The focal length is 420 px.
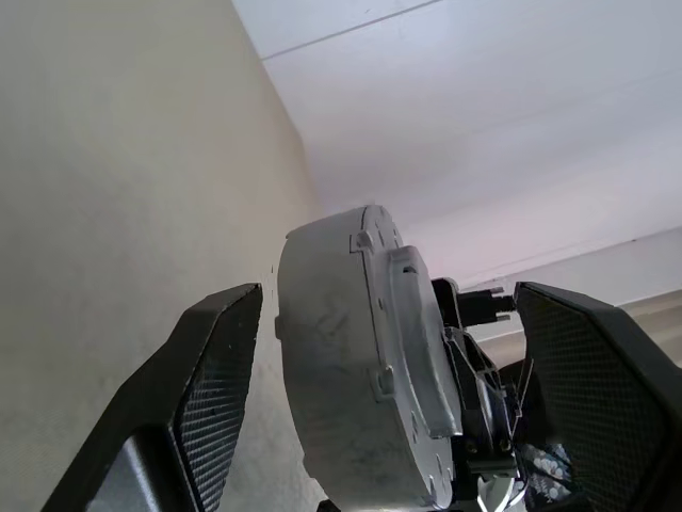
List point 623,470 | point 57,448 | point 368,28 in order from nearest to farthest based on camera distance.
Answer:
1. point 623,470
2. point 57,448
3. point 368,28

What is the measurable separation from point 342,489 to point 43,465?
108 millimetres

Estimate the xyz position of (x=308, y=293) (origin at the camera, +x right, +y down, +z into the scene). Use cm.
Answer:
(-0.8, 0.8, 9.9)

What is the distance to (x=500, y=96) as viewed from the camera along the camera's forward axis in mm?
700

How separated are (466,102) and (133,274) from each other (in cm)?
63.8

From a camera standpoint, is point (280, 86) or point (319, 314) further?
point (280, 86)

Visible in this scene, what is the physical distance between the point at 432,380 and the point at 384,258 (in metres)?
0.033

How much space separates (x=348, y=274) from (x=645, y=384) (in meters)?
0.059

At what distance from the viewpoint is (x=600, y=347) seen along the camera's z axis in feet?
0.233

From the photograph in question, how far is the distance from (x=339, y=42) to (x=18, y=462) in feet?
1.932

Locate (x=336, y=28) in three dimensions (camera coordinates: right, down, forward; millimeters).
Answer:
(-6, -312, 567)

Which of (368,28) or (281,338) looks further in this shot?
(368,28)

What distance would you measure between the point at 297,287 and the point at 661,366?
7.1 centimetres

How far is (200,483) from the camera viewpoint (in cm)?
6.5

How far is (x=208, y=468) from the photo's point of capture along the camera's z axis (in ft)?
0.224

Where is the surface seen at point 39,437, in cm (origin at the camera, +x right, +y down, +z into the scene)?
(-10.1, 6.1, 14.0)

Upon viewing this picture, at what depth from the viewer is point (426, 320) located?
0.110 m

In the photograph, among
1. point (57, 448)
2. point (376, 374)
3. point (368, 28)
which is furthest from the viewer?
point (368, 28)

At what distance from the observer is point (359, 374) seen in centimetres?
9.2

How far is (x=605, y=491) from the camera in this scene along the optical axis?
7.1cm

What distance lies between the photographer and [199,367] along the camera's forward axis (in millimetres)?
67

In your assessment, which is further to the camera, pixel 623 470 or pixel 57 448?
pixel 57 448

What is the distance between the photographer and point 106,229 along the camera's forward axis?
0.655ft
